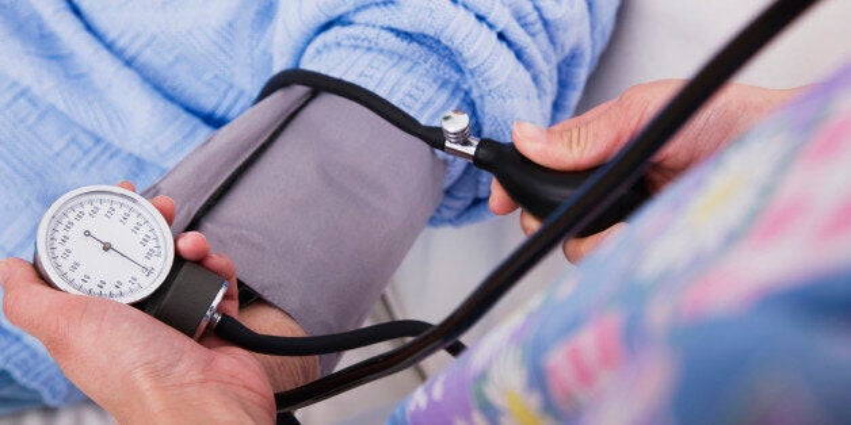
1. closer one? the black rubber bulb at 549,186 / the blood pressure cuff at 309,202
the black rubber bulb
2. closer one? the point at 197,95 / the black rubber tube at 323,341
the black rubber tube at 323,341
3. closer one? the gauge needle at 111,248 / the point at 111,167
the gauge needle at 111,248
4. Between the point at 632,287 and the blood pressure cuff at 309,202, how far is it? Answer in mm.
289 mm
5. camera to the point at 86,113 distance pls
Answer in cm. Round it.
64 cm
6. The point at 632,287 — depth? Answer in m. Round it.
0.30 m
